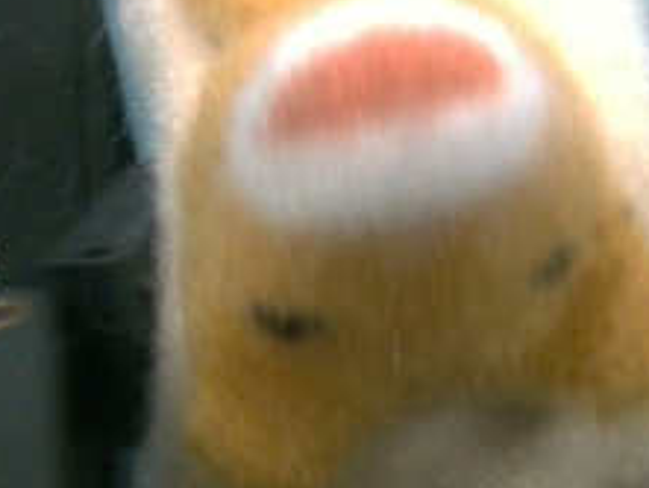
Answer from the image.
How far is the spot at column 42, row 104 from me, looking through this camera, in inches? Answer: 4.4in.
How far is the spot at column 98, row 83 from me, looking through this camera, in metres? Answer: 0.120m.
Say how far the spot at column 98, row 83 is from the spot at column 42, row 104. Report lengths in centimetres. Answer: 1.2cm.
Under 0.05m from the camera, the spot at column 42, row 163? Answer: No.
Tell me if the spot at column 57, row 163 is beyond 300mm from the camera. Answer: No.
